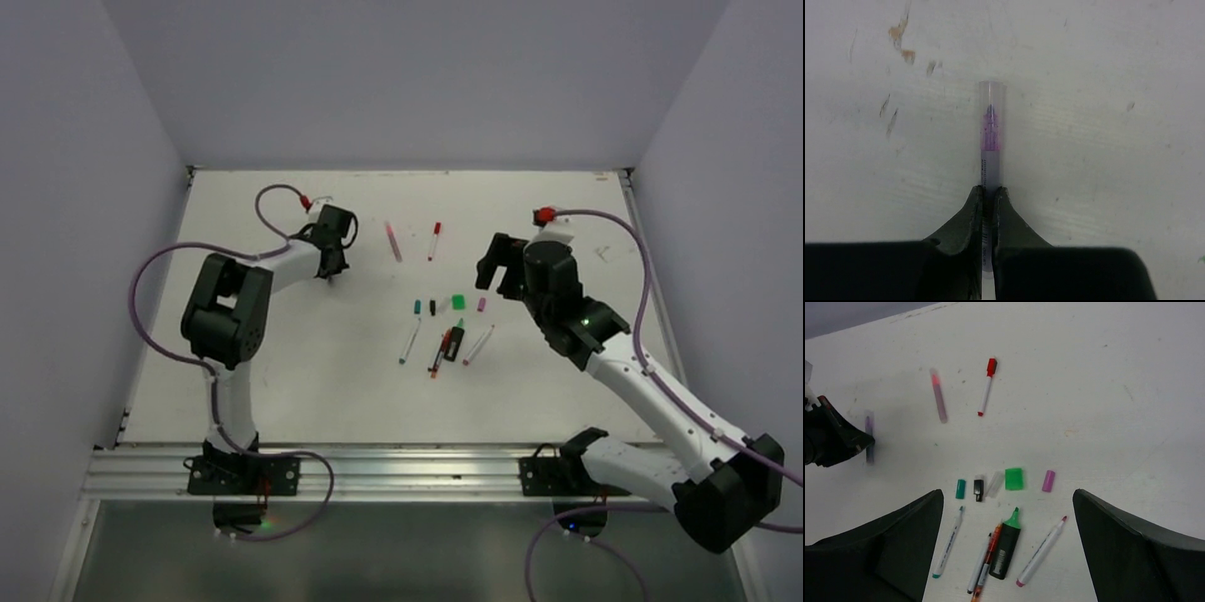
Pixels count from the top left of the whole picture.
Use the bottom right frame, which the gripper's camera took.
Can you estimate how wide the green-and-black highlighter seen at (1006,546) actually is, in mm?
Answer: Something like 25 mm.
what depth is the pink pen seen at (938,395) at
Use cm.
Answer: About 44.9 cm.
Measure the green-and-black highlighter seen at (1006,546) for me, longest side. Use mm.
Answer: close to 99 mm
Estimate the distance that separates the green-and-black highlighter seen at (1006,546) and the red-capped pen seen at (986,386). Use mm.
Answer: 261 mm
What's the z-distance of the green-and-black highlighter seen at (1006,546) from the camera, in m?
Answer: Around 0.337 m.
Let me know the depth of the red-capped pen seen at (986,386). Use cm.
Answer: It's 42.3 cm away.
